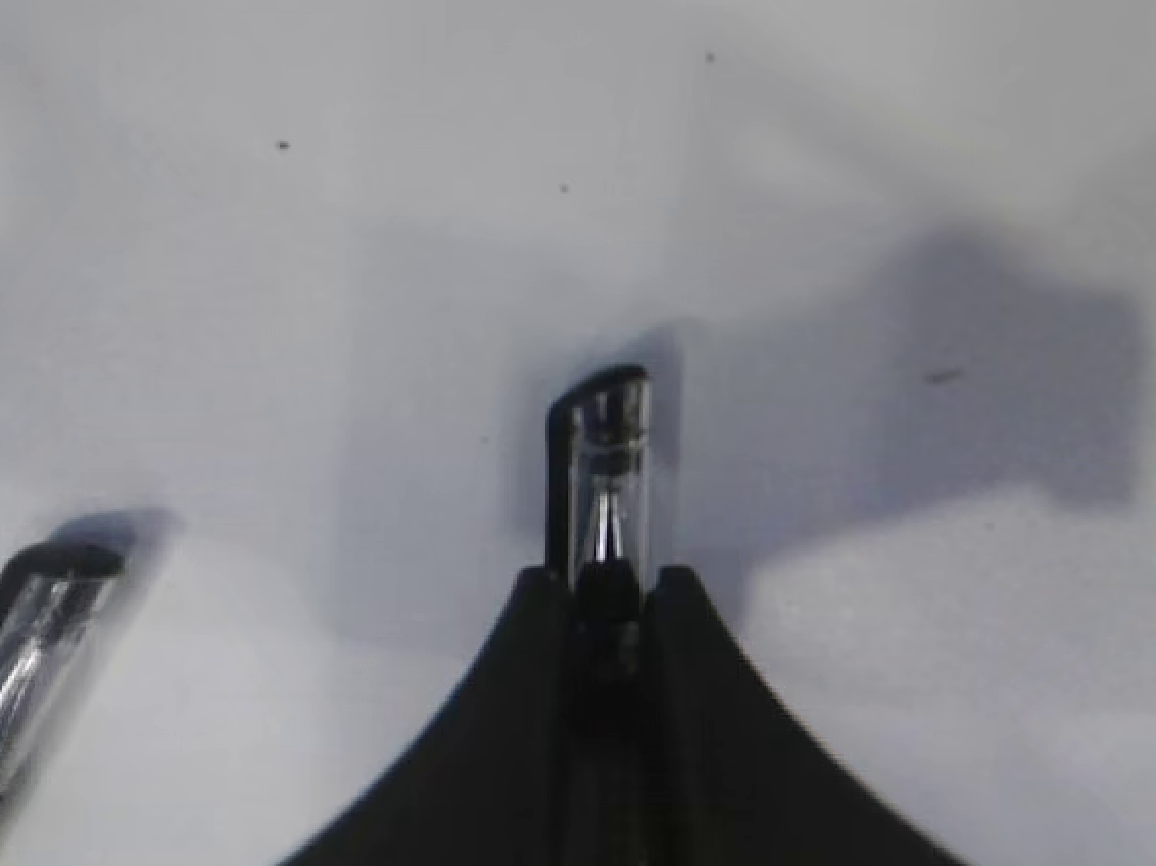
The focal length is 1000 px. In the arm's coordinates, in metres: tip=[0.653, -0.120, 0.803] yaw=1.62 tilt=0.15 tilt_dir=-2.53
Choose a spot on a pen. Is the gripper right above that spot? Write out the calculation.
Pen: pixel (611, 489)
Spot straight below the gripper: (603, 574)
Error right in the picture ≈ 0.002 m
Error up in the picture ≈ 0.014 m
Picture right, in the arm's axes = (cos(yaw), sin(yaw)) = (cos(1.62), sin(1.62)) = (-0.049, 0.999)
Picture up, in the arm's axes = (-sin(yaw), cos(yaw)) = (-0.999, -0.049)
Move = error right × picture right + error up × picture up = 0.002 × (-0.049, 0.999) + 0.014 × (-0.999, -0.049) = (-0.014, 0.001) m
Goal = tip + move = (0.653, -0.120) + (-0.014, 0.001) = (0.639, -0.119) m
Distance to move = √((-0.014)² + 0.001²) = 0.014 m
Lined up (within 0.02 m)? 0.014 < 0.02, so yes
